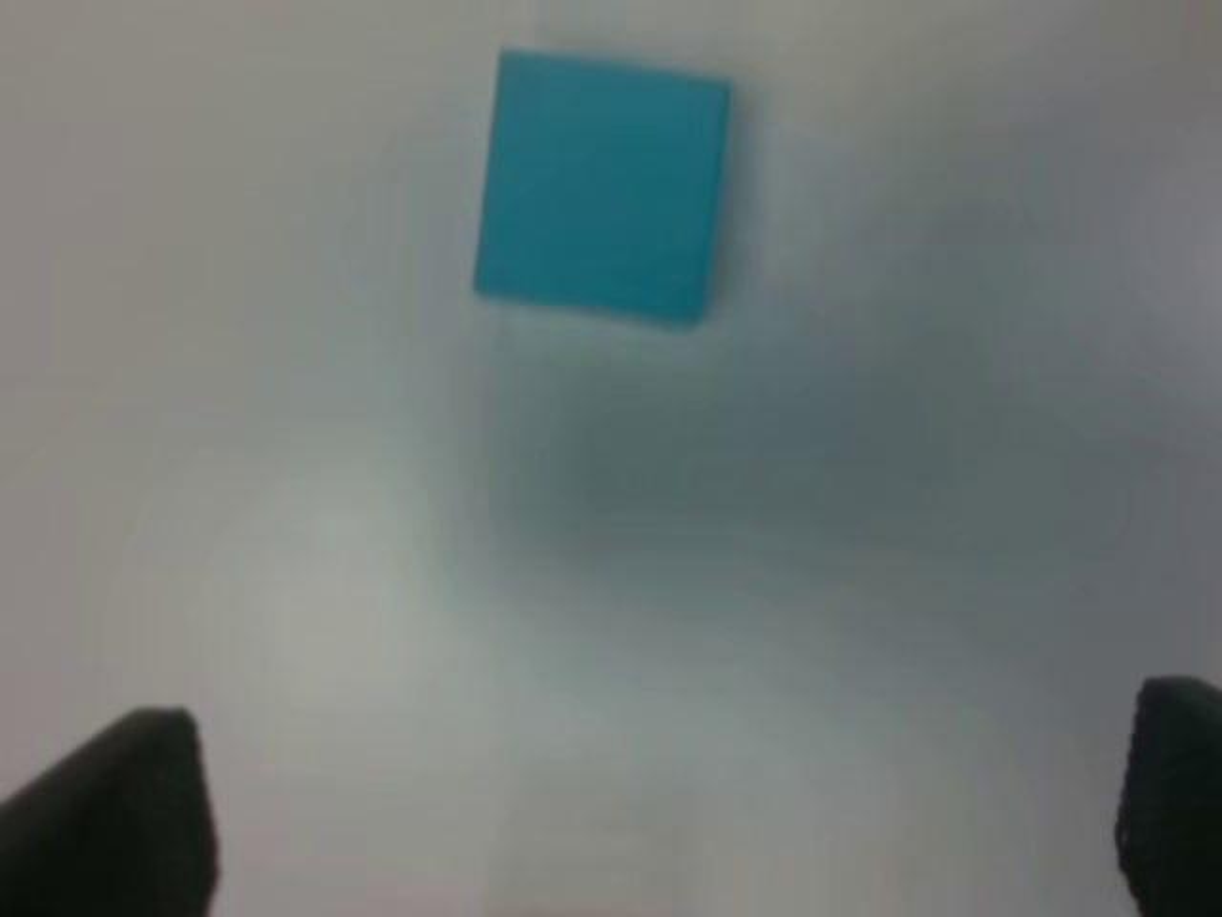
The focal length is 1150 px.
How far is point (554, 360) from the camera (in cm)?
23.3
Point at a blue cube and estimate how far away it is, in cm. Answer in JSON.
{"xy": [604, 157], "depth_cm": 19.1}
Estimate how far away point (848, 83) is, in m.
0.229
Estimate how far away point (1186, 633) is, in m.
0.231
